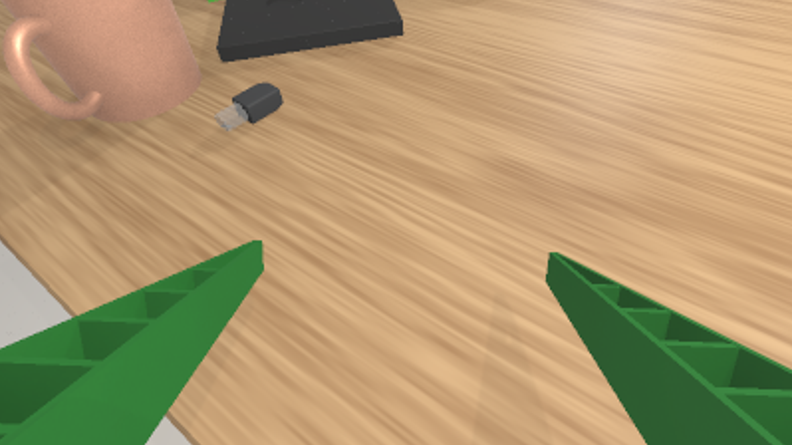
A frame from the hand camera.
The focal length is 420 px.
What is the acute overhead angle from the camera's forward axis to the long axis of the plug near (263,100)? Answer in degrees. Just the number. 46
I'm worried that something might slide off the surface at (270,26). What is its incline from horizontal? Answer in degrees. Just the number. 0
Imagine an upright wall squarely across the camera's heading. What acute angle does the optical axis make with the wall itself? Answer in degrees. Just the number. 39
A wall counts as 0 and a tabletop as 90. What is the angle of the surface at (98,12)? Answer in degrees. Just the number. 1
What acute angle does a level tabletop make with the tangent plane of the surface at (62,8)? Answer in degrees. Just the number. 90
